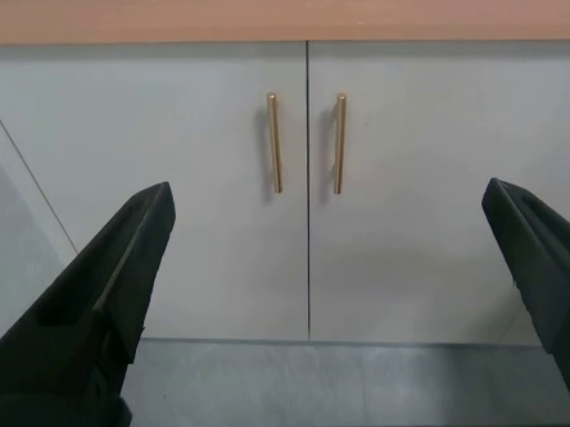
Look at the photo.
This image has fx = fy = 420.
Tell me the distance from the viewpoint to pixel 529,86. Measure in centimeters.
The depth of pixel 529,86 is 48.1 cm.
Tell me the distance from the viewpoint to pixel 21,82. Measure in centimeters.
The depth of pixel 21,82 is 51.6 cm.
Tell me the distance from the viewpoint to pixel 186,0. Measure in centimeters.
The depth of pixel 186,0 is 52.1 cm.
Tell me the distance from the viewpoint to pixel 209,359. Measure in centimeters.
The depth of pixel 209,359 is 103.6 cm.
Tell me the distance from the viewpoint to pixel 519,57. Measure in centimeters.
The depth of pixel 519,57 is 45.6 cm.
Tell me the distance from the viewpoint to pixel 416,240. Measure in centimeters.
The depth of pixel 416,240 is 68.3 cm.
